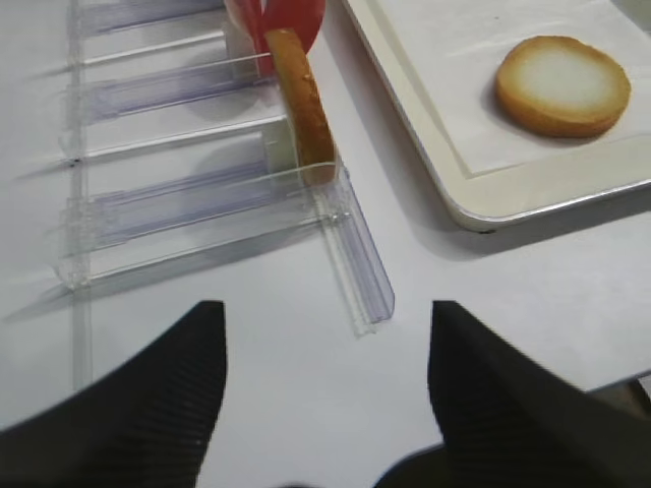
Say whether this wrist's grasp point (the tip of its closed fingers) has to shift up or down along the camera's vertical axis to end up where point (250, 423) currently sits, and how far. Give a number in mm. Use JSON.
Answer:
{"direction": "down", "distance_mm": 78}

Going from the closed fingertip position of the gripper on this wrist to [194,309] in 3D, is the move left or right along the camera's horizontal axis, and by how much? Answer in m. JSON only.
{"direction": "left", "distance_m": 0.030}

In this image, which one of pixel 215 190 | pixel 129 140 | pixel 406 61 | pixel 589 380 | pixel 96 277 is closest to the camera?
pixel 589 380

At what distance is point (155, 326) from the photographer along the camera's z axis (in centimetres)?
29.4

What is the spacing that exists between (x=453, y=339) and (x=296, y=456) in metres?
0.186

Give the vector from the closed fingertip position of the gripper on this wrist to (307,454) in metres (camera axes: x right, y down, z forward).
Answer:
(-0.011, 0.091, 0.133)

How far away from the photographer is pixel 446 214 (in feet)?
1.091

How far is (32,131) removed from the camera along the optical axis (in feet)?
1.257

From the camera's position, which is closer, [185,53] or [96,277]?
[96,277]

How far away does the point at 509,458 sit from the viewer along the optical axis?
0.074 metres

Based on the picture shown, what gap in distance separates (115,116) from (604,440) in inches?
15.69

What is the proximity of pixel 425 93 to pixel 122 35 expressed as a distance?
27.1 centimetres

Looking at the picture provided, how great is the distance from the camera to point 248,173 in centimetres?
35.6

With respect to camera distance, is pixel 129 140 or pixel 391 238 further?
pixel 129 140

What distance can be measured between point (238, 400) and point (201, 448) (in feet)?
0.578

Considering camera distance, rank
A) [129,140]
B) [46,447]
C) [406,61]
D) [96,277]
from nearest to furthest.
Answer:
1. [46,447]
2. [96,277]
3. [129,140]
4. [406,61]

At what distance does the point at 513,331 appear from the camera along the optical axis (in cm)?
28.7

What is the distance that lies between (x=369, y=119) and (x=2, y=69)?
314mm

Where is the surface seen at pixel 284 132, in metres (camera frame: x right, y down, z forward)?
(-0.026, -0.055, 0.311)

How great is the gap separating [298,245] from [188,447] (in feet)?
0.757

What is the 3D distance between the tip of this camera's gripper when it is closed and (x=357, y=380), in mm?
164

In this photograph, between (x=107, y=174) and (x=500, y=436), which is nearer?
(x=500, y=436)

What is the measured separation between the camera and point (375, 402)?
267 mm

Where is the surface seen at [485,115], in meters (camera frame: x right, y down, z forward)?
(0.120, -0.079, 0.376)

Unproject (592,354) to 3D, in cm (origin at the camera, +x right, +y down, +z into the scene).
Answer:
(14.7, 7.4, 27.8)

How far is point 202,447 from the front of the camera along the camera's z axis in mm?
103

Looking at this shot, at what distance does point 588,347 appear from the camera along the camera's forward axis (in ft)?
0.920
